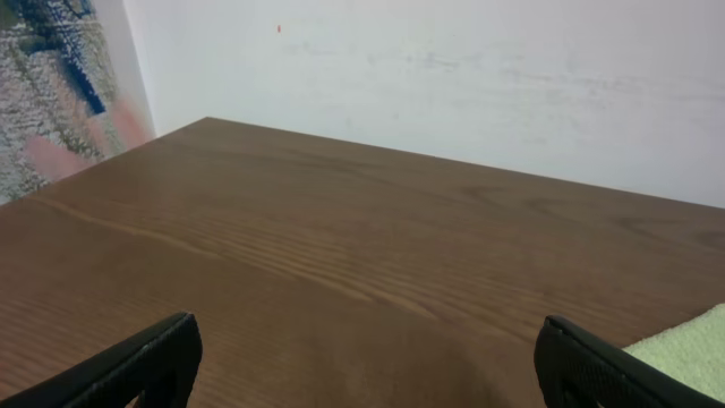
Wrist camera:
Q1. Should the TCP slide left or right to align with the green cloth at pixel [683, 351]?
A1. right

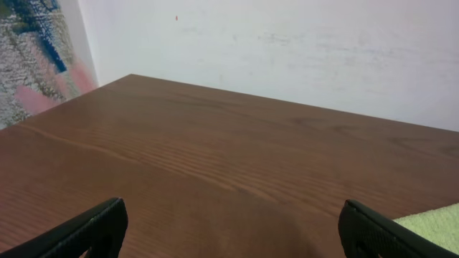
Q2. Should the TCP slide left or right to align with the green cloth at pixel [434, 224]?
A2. right

